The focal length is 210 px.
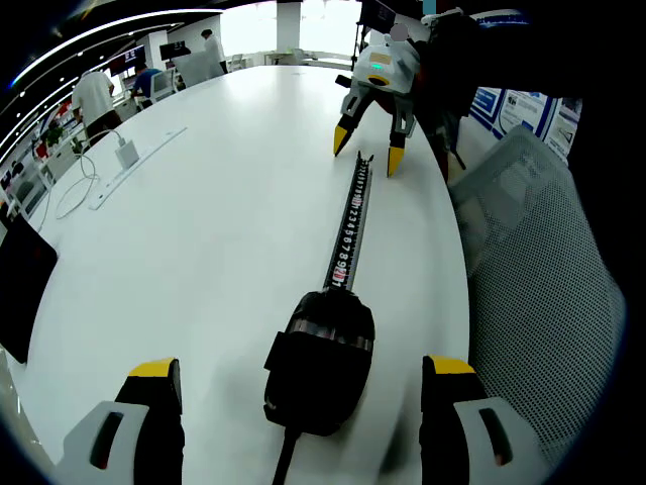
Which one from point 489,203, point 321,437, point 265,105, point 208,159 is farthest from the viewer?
point 265,105

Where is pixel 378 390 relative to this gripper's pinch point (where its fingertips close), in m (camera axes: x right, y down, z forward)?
(0.051, 0.050, 0.028)

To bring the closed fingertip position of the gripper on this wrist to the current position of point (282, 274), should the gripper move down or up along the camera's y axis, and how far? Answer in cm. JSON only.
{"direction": "up", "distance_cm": 4.2}

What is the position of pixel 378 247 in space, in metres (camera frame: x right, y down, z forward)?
(0.072, -0.010, 0.223)

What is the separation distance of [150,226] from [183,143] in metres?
0.24

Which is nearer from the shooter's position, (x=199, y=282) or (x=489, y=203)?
(x=199, y=282)

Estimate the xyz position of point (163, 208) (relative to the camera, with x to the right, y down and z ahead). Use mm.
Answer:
(-201, -64, 236)

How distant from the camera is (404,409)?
13.3cm

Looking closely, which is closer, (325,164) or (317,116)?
(325,164)

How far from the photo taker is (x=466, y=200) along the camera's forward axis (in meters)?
0.30

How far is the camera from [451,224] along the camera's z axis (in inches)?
10.09

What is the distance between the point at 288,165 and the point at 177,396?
30.4cm

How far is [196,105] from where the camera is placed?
0.52 meters

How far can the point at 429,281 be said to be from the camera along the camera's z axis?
0.20 m

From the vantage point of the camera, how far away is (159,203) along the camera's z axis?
241mm

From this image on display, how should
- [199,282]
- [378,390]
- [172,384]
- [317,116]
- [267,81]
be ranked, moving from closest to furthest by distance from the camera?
[172,384]
[378,390]
[199,282]
[317,116]
[267,81]

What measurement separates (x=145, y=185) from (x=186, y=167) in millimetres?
79

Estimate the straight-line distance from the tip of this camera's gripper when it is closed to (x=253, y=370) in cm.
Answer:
6.6

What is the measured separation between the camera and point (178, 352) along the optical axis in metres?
0.15

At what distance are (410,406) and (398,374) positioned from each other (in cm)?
3.4

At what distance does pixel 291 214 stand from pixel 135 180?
1.026 ft

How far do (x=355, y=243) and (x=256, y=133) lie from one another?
0.30 m

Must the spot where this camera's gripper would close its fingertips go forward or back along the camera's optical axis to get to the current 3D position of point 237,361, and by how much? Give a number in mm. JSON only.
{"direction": "forward", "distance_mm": 34}

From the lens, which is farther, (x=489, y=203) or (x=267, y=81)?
(x=267, y=81)

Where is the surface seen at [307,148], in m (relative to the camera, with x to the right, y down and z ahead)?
(-0.006, -0.182, 0.330)

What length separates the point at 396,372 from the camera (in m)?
0.15

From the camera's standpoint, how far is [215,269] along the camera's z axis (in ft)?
0.64
